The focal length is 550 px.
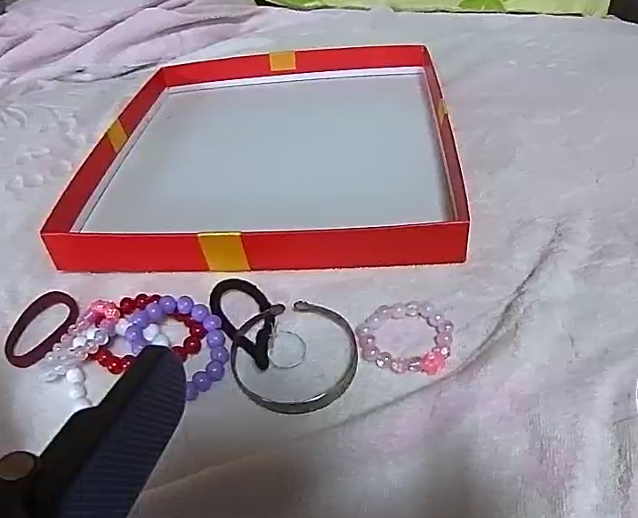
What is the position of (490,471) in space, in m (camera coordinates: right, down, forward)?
(0.069, 0.092, 0.211)

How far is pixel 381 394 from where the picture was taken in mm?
247

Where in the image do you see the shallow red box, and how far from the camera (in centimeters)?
[255,248], 30.4 centimeters

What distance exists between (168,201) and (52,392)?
16.0 centimetres

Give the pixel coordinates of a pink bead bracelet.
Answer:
(405, 337)

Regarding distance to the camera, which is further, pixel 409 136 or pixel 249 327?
pixel 409 136

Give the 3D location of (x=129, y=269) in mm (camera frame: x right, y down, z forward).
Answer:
(-118, 9, 326)

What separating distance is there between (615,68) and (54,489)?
60.8 cm

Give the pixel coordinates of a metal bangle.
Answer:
(295, 363)

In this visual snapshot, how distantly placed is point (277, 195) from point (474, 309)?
0.15 m

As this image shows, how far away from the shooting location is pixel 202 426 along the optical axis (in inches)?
9.70

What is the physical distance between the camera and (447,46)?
563 mm

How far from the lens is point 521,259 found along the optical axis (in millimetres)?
303

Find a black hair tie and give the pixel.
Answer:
(244,319)

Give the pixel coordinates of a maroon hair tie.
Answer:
(41,327)

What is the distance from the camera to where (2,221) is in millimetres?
389

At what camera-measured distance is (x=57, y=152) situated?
459 mm

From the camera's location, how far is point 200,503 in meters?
0.21

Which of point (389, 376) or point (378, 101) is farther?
point (378, 101)

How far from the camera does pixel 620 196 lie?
34.0 centimetres

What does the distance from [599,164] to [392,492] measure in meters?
0.29

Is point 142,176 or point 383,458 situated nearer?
point 383,458

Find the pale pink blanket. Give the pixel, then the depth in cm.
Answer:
(576,185), 35.5 cm
